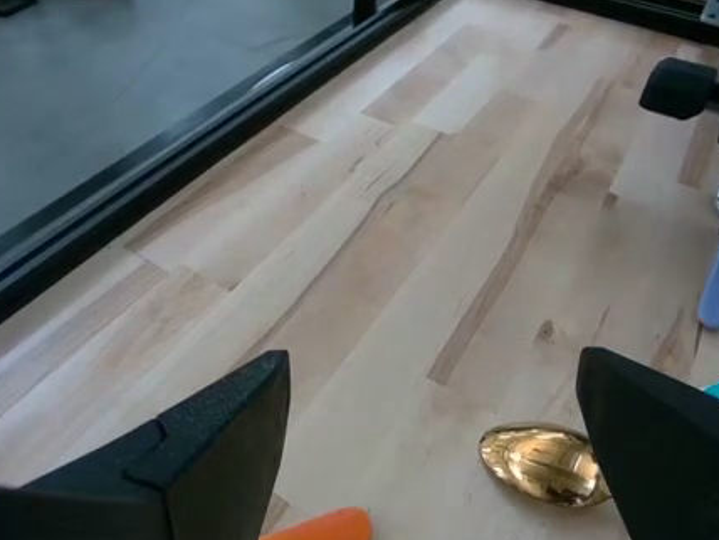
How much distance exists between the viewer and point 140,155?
1.996 metres

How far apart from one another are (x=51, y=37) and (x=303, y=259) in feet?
9.238

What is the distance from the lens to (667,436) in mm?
75

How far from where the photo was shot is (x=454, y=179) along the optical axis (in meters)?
0.425

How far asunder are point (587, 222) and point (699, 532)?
1.157ft

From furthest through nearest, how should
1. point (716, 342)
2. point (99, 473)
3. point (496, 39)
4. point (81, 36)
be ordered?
point (81, 36) > point (496, 39) > point (716, 342) > point (99, 473)

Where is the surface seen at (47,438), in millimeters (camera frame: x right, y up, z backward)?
(-160, -86, -284)

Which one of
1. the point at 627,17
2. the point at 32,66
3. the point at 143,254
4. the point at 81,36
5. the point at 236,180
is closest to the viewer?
the point at 143,254

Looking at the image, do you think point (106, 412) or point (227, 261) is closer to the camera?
point (106, 412)

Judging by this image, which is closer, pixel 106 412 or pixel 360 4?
pixel 106 412

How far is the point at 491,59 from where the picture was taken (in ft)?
1.823

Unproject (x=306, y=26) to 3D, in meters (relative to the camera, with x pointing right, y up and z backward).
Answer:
(-0.255, 1.182, -2.663)

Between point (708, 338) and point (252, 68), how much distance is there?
237.3 cm

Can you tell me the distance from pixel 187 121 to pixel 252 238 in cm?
187.4

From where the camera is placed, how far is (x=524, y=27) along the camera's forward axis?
60.8 centimetres

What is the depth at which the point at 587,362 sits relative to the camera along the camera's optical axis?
0.102 meters

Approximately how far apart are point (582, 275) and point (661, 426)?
301mm

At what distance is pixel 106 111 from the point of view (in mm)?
2174

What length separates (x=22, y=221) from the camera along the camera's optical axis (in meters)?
1.769

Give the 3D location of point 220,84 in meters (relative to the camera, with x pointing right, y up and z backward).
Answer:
(-0.577, 0.771, -2.308)

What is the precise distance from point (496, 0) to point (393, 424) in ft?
1.855

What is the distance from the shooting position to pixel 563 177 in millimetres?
428
